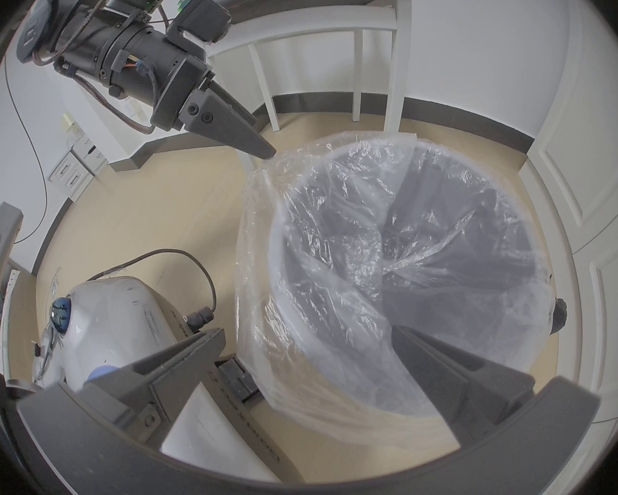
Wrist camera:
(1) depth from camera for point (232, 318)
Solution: 33.8 cm
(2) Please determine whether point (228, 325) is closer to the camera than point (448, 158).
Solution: no
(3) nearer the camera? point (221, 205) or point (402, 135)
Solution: point (402, 135)
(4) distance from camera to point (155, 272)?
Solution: 41.6 cm
